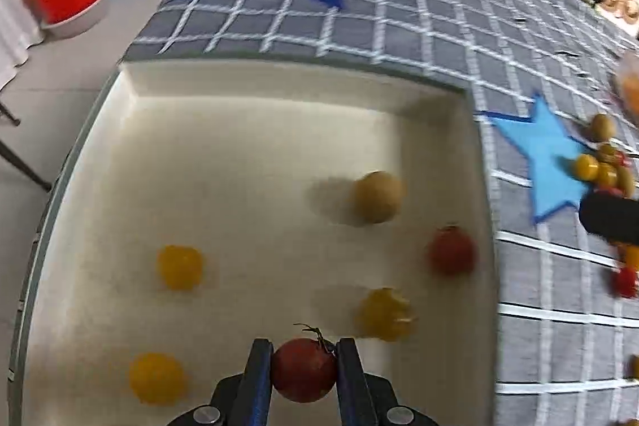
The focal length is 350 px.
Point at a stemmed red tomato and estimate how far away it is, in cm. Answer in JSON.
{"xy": [304, 371], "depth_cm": 11.0}
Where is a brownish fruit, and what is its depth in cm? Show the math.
Location: (378, 196)
Opposite edges: (377, 170), (377, 224)
Span in pixels = 224 - 170 = 54 px
Actual span: about 2.6 cm
Depth = focal length * actual span / span in pixels = 350 * 2.6 / 54 = 16.9 cm
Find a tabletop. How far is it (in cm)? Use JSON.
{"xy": [414, 15], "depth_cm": 24.0}
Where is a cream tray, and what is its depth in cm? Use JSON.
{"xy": [245, 111], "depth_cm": 19.5}
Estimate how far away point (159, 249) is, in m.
0.166
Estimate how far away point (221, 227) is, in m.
0.171
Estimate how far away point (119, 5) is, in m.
1.048
